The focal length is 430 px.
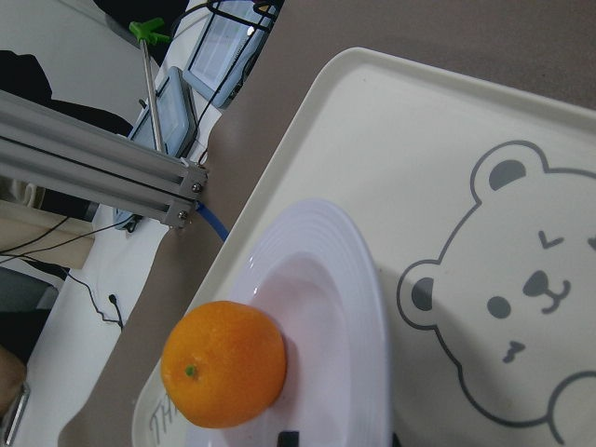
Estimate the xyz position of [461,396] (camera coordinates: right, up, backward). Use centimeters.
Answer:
(7.2, -7.7, -19.0)

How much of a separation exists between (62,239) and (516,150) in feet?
2.647

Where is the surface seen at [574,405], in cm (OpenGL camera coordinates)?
(10.3, -6.8, -15.9)

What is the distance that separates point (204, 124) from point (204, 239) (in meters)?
0.256

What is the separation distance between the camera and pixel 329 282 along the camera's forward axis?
0.192 meters

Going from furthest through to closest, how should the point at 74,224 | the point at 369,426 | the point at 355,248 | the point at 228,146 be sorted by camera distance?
the point at 74,224 → the point at 228,146 → the point at 355,248 → the point at 369,426

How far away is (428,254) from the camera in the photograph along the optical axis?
0.221 metres

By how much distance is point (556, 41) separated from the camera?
20.4cm

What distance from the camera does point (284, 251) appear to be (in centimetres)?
23.0

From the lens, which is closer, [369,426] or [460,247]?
[369,426]

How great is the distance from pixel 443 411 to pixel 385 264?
0.079 metres

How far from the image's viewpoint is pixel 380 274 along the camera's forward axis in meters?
0.241

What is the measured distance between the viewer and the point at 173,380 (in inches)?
8.29

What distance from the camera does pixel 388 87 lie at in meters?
0.279

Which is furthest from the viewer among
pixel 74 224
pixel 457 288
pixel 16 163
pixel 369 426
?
pixel 74 224

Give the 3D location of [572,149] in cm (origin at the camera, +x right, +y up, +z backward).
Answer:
(11.7, 3.1, -18.3)

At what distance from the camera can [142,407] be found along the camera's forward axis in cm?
39.3

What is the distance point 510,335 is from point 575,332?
0.025m

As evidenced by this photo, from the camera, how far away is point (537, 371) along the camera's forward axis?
0.170 meters

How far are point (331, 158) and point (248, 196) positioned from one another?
4.09 inches

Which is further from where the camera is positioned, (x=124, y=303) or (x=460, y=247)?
(x=124, y=303)

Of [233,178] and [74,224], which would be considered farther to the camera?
[74,224]

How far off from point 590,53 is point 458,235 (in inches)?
3.89
